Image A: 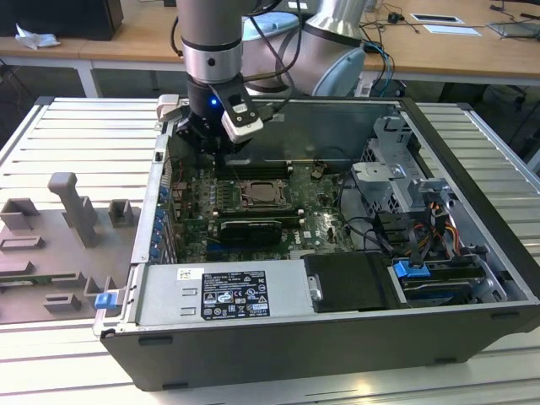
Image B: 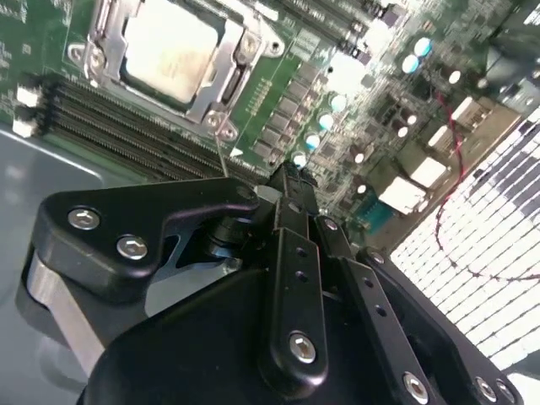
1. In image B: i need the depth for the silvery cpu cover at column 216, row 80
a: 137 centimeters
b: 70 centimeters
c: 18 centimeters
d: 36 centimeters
c
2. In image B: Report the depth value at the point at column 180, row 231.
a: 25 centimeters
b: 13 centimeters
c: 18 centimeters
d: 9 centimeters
d
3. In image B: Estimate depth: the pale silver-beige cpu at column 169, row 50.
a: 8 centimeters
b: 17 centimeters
b
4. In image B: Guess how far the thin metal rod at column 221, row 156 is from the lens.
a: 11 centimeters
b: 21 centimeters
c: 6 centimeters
b
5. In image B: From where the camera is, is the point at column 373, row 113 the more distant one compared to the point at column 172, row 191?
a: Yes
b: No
a
